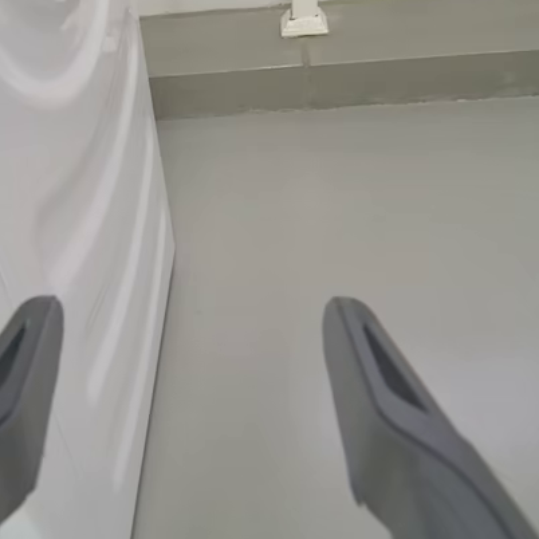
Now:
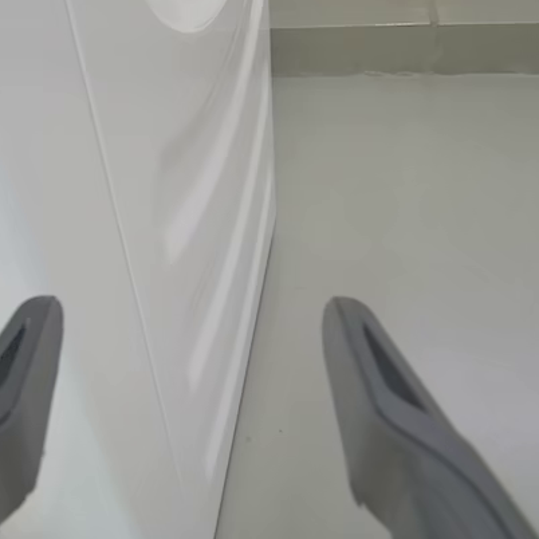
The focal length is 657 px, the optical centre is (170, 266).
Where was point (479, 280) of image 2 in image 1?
[356, 291]
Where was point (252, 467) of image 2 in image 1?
[164, 478]
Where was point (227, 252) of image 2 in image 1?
[119, 286]
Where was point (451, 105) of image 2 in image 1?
[328, 136]
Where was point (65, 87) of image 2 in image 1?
out of view
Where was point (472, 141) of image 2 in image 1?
[348, 167]
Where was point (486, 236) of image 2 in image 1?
[361, 252]
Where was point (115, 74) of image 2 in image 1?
out of view
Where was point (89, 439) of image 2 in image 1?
out of view
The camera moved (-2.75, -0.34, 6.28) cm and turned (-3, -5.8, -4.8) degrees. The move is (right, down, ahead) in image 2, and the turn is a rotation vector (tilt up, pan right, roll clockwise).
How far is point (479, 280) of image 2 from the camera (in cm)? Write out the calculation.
In image 1: (356, 291)
Lens distortion: small
Corrected for the turn = (356, 291) rotated by (3, 5.8, 4.8) degrees = (428, 276)
Disparity in x = 428 − 479 = -51 px
Pixels from centre = 428 − 170 = 258 px
Depth = (focal length × move right − pixels from centre × move ahead) ÷ disparity = (657 × (-2.75) − 258 × 6.28) ÷ (-51) = (-1806.75 − 1620.24) ÷ (-51) = -3426.99 ÷ (-51) = 67.2 cm
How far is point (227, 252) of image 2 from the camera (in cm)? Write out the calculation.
In image 1: (119, 286)
Lens distortion: small
Corrected for the turn = (119, 286) rotated by (3, 5.8, 4.8) degrees = (186, 250)
Disparity in x = 186 − 227 = -41 px
Pixels from centre = 186 − 170 = 16 px
Depth = (focal length × move right − pixels from centre × move ahead) ÷ disparity = (657 × (-2.75) − 16 × 6.28) ÷ (-41) = (-1806.75 − 100.48) ÷ (-41) = -1907.23 ÷ (-41) = 46.5 cm
